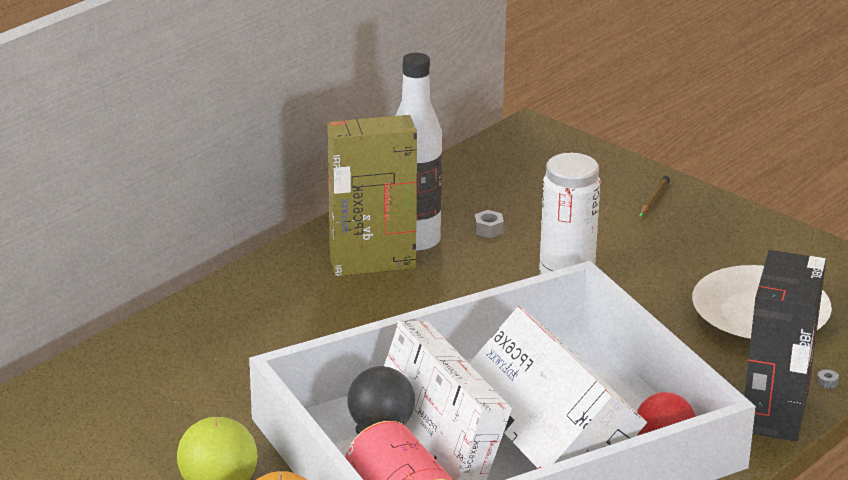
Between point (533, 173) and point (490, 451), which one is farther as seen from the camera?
point (533, 173)

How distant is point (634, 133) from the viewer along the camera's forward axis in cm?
399.7

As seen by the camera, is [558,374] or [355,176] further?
[355,176]

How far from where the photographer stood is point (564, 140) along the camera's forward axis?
2.587 m

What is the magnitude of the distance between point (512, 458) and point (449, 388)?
4.32 inches

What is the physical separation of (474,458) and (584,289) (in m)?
0.322

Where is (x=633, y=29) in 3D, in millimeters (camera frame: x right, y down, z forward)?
(452, -454, 4402)

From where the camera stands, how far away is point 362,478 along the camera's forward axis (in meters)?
1.913

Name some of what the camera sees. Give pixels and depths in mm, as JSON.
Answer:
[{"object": "nut", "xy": [489, 224], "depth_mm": 2374}, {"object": "jar", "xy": [569, 212], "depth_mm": 2214}]

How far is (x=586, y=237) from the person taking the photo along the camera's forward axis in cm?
223.6

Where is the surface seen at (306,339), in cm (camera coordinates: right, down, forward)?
(-12.6, 10.7, 219.7)

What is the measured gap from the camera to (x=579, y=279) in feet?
7.173

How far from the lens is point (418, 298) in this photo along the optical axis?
2.269 metres

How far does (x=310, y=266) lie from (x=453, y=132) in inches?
15.75

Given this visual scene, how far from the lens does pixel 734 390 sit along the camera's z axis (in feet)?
6.544

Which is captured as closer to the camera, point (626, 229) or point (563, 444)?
point (563, 444)

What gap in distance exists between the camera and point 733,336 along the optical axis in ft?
7.250

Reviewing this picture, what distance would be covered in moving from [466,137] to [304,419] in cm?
80.3
